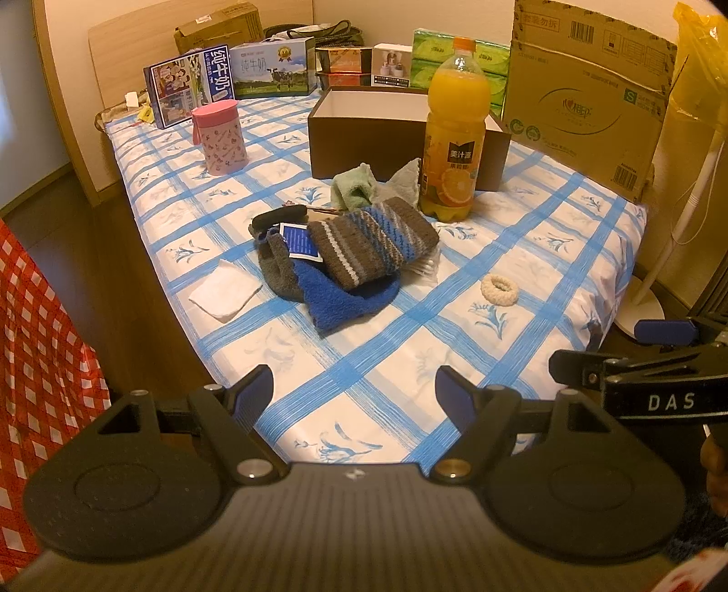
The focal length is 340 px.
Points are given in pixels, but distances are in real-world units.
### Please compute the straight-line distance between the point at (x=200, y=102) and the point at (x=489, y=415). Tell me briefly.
I get 118.9 cm.

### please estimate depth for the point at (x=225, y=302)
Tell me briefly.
About 38.5 cm.

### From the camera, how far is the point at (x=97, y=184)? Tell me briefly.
The depth is 144.8 cm.

